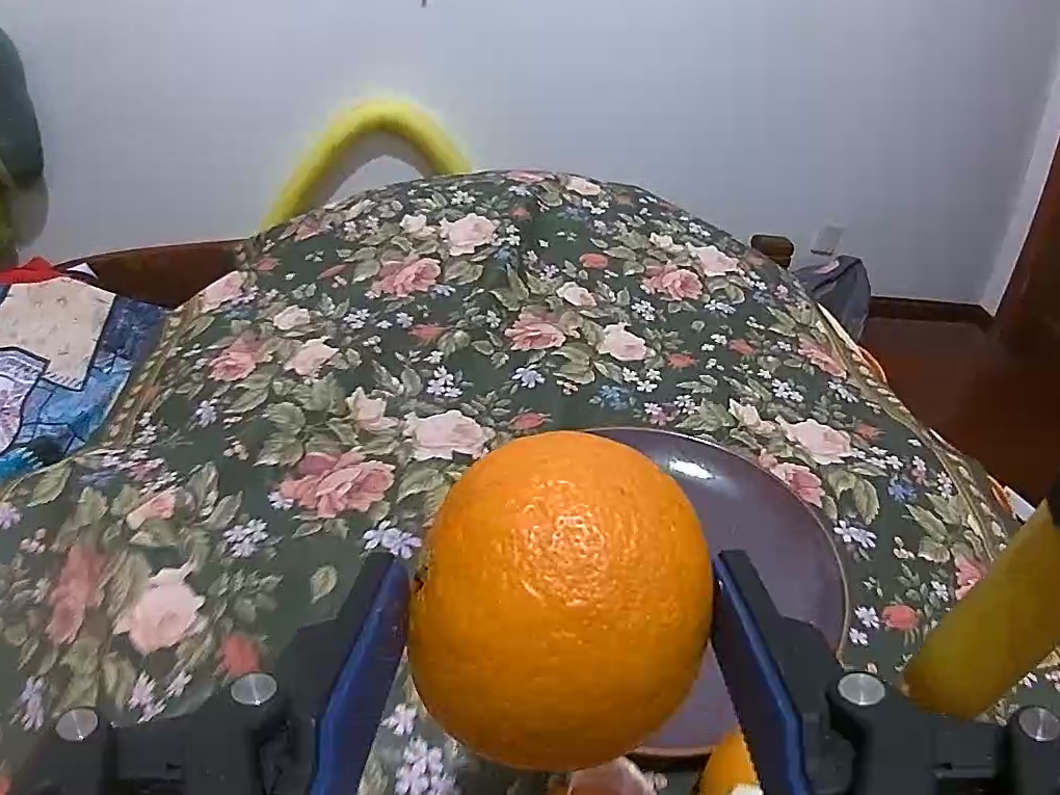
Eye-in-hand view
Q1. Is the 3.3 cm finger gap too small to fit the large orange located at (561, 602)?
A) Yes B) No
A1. A

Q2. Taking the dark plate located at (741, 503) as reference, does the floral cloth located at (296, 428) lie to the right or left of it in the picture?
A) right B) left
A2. B

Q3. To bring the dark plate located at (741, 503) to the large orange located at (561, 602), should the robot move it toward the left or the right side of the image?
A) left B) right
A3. A

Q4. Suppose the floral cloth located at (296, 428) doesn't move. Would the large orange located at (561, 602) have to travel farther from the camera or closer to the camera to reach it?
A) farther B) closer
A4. A

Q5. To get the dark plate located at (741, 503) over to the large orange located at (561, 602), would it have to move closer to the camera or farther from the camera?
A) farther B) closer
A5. B

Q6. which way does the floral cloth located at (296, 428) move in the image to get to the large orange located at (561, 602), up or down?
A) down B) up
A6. A

